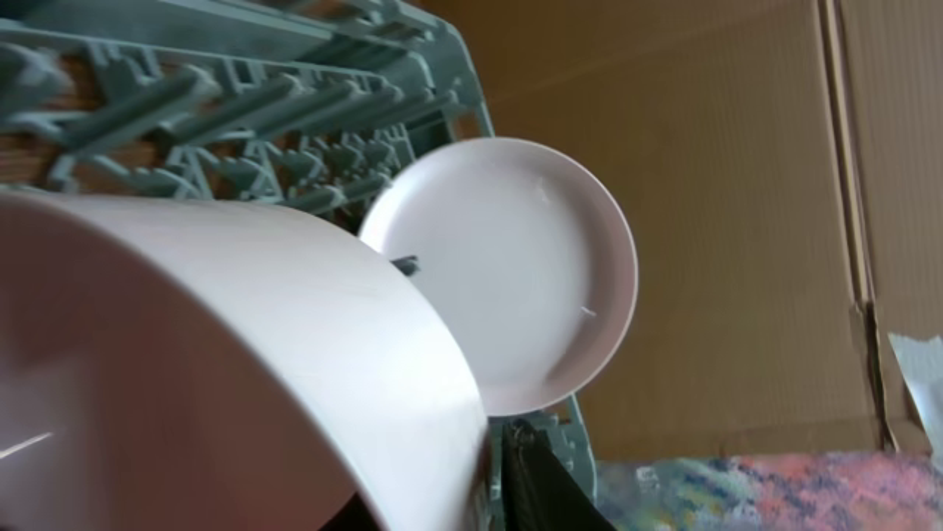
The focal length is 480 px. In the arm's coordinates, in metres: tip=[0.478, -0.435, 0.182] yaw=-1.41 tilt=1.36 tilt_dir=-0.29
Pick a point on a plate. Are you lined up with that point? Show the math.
Plate: at (506, 219)
Where the gripper would land if lowered straight down: (267, 462)
Gap right in the picture ≈ 0.148 m
Gap up in the picture ≈ 0.192 m
Picture right, in the arm's axes = (cos(yaw), sin(yaw)) = (cos(-1.41), sin(-1.41)) = (0.160, -0.987)
Picture up, in the arm's axes = (-sin(yaw), cos(yaw)) = (0.987, 0.160)
Move = gap right × picture right + gap up × picture up = 0.148 × (0.160, -0.987) + 0.192 × (0.987, 0.160) = (0.213, -0.115) m
Goal = tip + move = (0.478, -0.435) + (0.213, -0.115) = (0.691, -0.550) m
Distance to move = √(0.213² + (-0.115)²) = 0.242 m
Lined up (within 0.02 m)? 0.242 ≥ 0.02, so no
